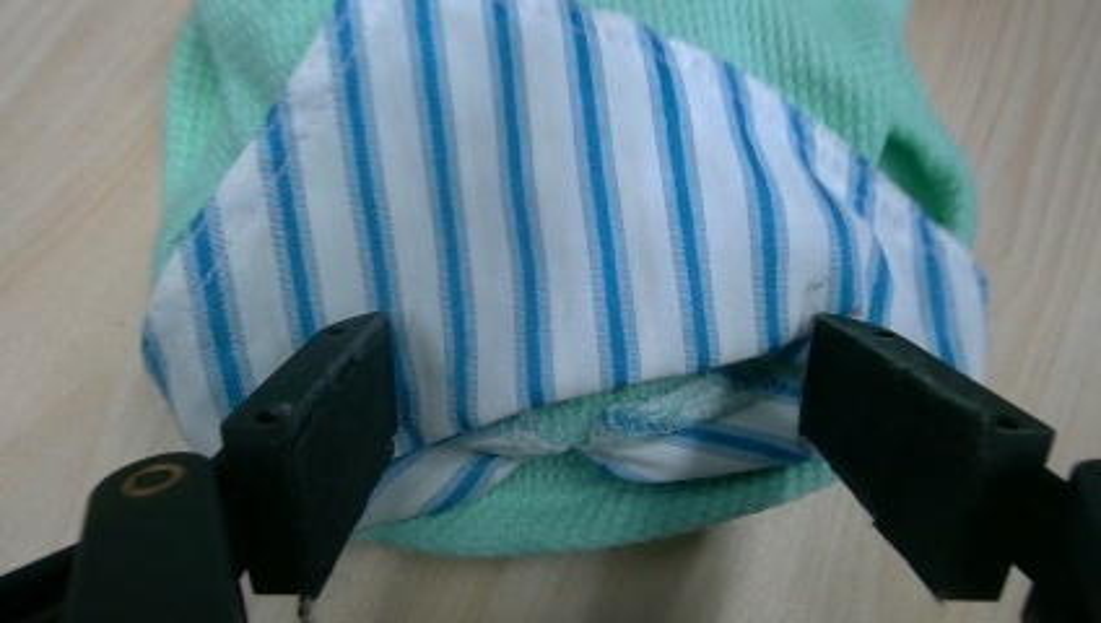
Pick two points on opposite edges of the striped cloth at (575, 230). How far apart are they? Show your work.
Actual size: about 12.0 cm
Edge pixels: (156, 292), (891, 185)
Apparent size = sqrt((891 - 156)^2 + (292 - 185)^2) = 743 px
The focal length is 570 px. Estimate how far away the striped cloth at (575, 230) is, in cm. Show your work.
Distance = focal length * actual size / apparent size = 570 * 12.0 / 743 = 9.2 cm
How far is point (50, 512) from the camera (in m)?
0.11
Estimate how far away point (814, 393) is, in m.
0.09
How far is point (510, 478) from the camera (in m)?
0.10
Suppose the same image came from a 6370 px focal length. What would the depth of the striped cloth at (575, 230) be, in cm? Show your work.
Distance = focal length * actual size / apparent size = 6370 * 12.0 / 743 = 102.9 cm
